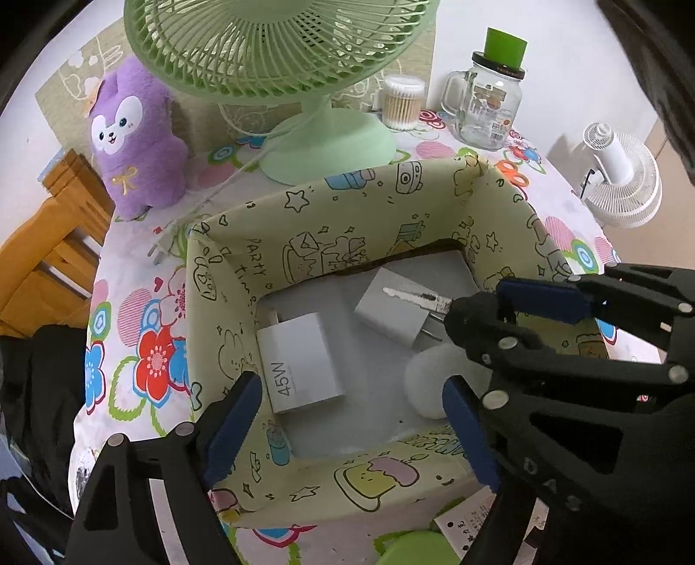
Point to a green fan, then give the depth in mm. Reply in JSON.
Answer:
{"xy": [313, 78], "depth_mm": 142}

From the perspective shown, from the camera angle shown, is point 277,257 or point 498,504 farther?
point 277,257

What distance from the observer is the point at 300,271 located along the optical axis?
0.182 meters

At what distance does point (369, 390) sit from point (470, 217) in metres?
0.145

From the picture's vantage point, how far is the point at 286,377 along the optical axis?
0.509ft

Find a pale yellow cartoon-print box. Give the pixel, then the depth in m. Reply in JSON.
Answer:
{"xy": [303, 243], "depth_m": 0.157}

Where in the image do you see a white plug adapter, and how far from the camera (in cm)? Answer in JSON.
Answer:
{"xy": [393, 317], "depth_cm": 17.1}

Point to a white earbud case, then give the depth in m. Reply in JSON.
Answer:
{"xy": [428, 383], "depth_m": 0.156}

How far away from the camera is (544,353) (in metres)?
0.065

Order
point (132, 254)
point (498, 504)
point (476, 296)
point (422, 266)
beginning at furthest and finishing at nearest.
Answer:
point (132, 254) > point (422, 266) > point (476, 296) > point (498, 504)

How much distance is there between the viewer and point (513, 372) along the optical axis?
6.6cm

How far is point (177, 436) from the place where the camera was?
0.065 metres

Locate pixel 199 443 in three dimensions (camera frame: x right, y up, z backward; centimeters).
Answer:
(-4.6, -4.3, -6.4)

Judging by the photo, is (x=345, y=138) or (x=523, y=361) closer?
(x=523, y=361)

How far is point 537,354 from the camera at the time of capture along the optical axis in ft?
0.215

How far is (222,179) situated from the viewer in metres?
0.286

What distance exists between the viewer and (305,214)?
5.54 inches

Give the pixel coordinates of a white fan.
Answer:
(621, 183)

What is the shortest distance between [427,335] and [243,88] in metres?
0.236

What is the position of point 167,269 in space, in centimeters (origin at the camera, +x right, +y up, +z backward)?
(-19.3, 3.6, -23.3)

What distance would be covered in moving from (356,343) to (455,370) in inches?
2.84

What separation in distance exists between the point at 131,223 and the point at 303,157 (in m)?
0.262
